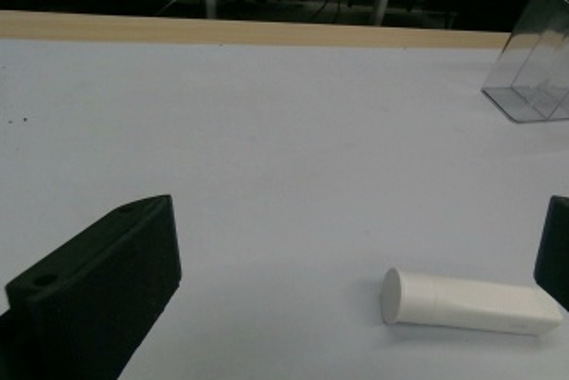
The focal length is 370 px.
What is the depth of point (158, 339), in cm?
16.3
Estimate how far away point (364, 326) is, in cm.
18.6
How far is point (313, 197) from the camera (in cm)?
23.9
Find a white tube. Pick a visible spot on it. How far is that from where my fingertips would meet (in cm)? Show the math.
Where the fingertips would meet: at (367, 226), depth ~ 11.2 cm
White tube: at (467, 302), depth ~ 18.4 cm
Ahead = object depth - fingertip depth = 18.4 - 11.2 = 7.2 cm
Right of the fingertips ~ 5.7 cm
Down from the fingertips ~ 4.2 cm
Distance = sqrt(ahead**2 + right**2 + down**2) = sqrt(7.2**2 + 5.7**2 + 4.2**2) = 10.1 cm
